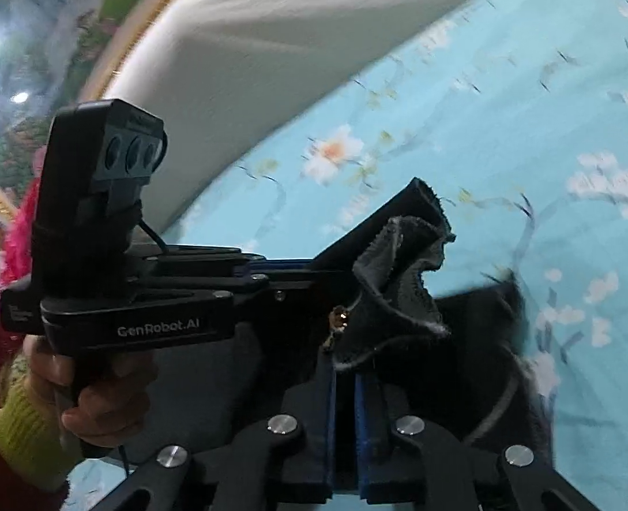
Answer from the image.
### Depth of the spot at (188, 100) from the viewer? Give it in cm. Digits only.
57.0

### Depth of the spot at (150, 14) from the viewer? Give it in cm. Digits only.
63.9

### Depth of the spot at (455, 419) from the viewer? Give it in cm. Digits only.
11.0

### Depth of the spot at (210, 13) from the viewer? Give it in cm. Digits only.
47.5

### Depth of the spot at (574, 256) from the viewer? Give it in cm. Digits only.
12.5

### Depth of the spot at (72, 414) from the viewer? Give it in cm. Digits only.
14.6

